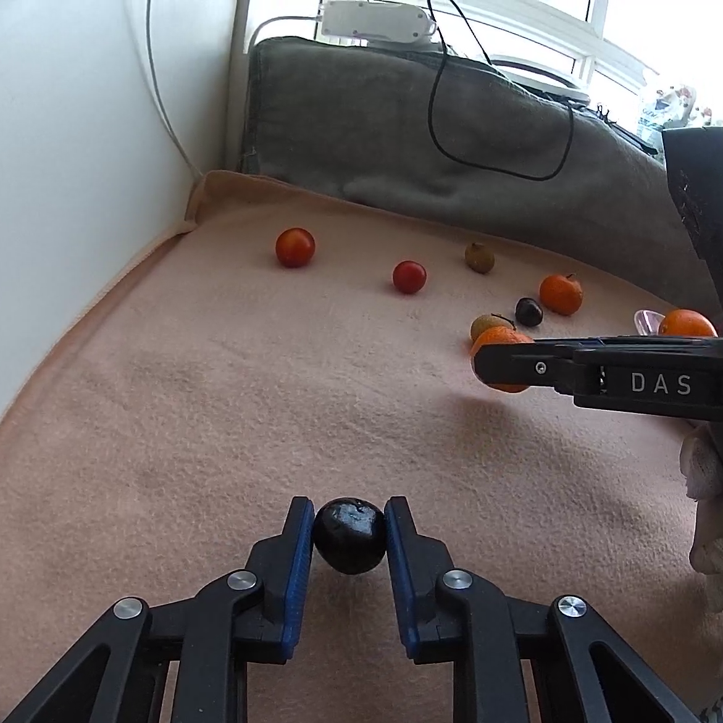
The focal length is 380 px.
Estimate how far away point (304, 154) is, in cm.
33.2
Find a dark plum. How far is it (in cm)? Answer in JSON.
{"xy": [348, 538], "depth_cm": 10.8}
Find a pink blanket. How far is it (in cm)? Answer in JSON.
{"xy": [234, 401], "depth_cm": 17.4}
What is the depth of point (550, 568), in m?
0.14
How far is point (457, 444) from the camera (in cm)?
17.7
